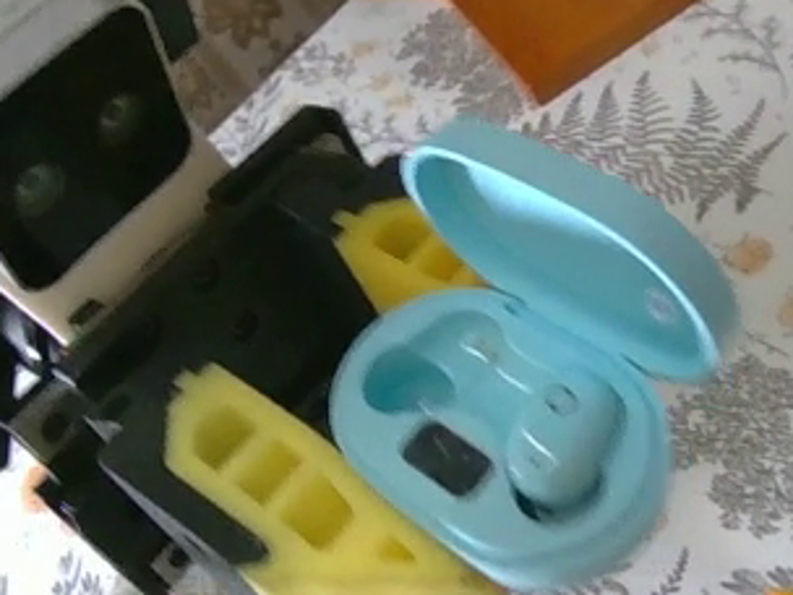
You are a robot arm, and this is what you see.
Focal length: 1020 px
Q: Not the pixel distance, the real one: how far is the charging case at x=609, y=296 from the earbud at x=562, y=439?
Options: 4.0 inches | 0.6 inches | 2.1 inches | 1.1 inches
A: 1.1 inches
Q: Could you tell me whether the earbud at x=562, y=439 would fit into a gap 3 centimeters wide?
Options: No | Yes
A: Yes
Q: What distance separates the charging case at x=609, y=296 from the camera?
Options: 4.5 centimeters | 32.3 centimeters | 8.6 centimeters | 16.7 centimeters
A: 16.7 centimeters
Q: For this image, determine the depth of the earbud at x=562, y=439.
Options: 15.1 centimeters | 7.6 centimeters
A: 15.1 centimeters
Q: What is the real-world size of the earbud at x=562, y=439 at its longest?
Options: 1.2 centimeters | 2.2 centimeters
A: 2.2 centimeters
